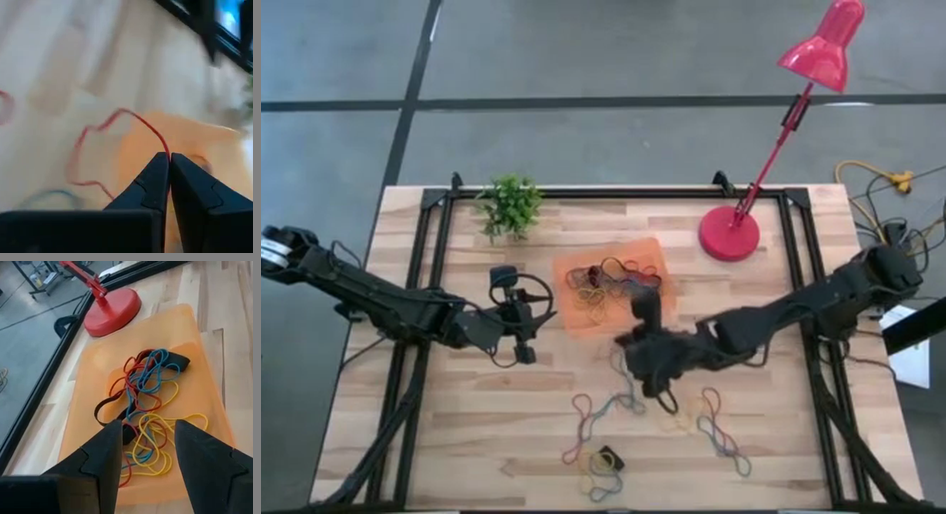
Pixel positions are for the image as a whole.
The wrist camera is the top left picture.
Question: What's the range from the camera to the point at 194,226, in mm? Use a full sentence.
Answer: In camera coordinates, the point at 194,226 has a depth of 71 millimeters.

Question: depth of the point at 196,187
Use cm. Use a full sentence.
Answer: In camera coordinates, the point at 196,187 has a depth of 7.0 centimeters.

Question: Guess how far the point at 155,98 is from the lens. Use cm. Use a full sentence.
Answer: The range from the camera to the point at 155,98 is 36.8 centimeters.

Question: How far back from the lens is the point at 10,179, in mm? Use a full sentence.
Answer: The distance between the lens and the point at 10,179 is 229 millimeters.

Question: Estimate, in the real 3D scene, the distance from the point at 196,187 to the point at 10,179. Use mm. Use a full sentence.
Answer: The segment joining the point at 196,187 and the point at 10,179 has a length of 208 millimeters.

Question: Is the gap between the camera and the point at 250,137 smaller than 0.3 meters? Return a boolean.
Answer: False

